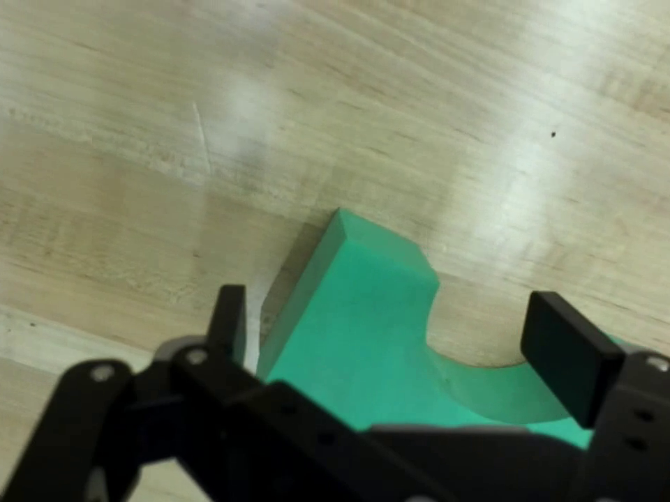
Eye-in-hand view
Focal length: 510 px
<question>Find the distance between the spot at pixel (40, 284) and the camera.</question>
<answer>20.4 centimetres</answer>
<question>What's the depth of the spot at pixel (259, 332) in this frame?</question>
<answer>21.7 centimetres</answer>
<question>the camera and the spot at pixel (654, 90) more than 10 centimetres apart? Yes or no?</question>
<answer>Yes</answer>
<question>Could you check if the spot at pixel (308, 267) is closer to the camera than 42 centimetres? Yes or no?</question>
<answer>Yes</answer>
